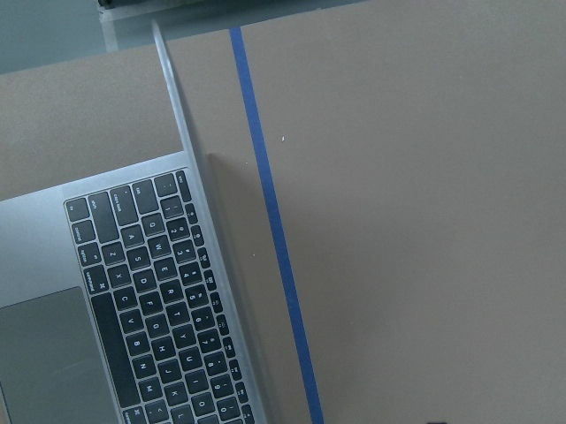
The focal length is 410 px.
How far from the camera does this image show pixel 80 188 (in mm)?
337

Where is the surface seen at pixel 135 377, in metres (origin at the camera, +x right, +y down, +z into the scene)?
(-0.119, 0.133, 0.333)

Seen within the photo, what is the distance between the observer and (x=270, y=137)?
1.189 ft

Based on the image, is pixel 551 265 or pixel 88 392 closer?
pixel 88 392

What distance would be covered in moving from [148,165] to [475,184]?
281 millimetres

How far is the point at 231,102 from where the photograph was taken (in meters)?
0.36

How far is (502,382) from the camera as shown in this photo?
0.35 meters

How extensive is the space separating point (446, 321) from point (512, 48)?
0.816ft

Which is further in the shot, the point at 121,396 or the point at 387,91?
the point at 387,91

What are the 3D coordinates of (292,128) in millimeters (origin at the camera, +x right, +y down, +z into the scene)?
(8, -75, 362)

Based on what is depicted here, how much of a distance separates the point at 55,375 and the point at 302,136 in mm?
287

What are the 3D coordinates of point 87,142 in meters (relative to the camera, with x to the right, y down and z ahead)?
(-0.167, -0.061, 0.352)

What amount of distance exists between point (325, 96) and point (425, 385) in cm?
26.7

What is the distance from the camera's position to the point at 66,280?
33.4 cm

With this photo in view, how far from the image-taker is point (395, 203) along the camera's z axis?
1.179 feet

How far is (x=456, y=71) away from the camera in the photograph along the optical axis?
362mm

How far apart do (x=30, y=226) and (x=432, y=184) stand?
0.34 m

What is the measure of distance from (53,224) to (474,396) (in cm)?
38.3

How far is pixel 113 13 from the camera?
1.07m

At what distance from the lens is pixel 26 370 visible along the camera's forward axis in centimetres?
33.5

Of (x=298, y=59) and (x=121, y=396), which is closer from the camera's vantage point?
(x=121, y=396)
